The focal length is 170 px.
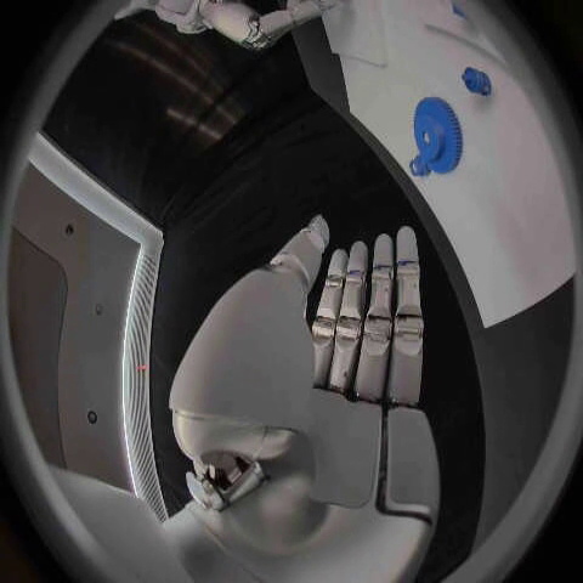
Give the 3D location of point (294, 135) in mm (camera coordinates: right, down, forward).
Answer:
(7, -935, 1033)

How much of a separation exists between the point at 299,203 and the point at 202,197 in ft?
3.303

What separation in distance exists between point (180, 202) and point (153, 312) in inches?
37.01

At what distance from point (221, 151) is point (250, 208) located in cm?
66.7

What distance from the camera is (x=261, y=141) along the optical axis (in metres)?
1.151

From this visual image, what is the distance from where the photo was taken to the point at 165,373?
1087 millimetres

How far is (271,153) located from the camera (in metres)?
1.076

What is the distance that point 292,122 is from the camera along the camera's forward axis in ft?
3.526

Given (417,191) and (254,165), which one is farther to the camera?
(254,165)

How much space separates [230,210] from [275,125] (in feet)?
2.218

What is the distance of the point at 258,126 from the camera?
110.6 cm

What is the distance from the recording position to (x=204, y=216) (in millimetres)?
1224

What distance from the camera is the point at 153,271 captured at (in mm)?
1317

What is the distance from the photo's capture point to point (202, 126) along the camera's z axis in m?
0.945

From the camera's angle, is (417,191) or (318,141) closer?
(417,191)

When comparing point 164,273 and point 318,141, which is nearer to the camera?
point 318,141

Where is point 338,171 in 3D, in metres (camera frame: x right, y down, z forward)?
(0.260, -0.558, 0.852)
